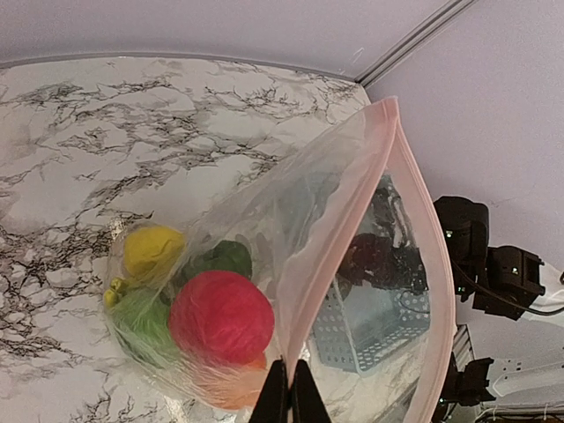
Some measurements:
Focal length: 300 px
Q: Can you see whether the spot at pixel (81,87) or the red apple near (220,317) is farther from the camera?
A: The spot at pixel (81,87)
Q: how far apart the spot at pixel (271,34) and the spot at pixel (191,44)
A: 157 mm
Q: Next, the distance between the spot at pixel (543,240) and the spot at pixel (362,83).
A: 610 mm
